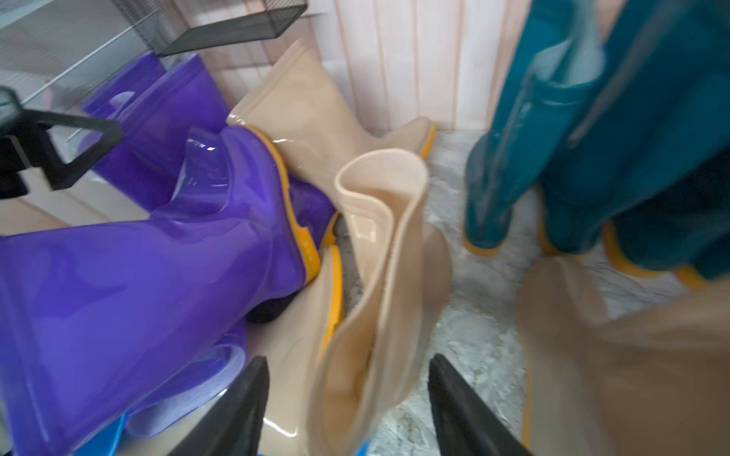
**Which sideways nudge to the beige boot at (297, 108) is the risky one with the dark teal rain boot at (556, 68) nearby, right or left from the camera's view?**
right

**If a laser pointer's dot moved from the beige boot at (297, 108) to the dark teal rain boot at (556, 68) on a screen displaying this picture, would it travel right or left?**
right

**Which side of the purple rain boot at (183, 102) is its near side to the gripper, left or right, as the camera sees it?**
right

**With one ping from a sonar on the camera, would it pick up the echo off the dark teal rain boot at (556, 68) before the one off the beige boot at (297, 108)?**
yes

**Which of the image's two halves, right or left, should you print if you want the purple rain boot at (183, 102) out of the print?**
right

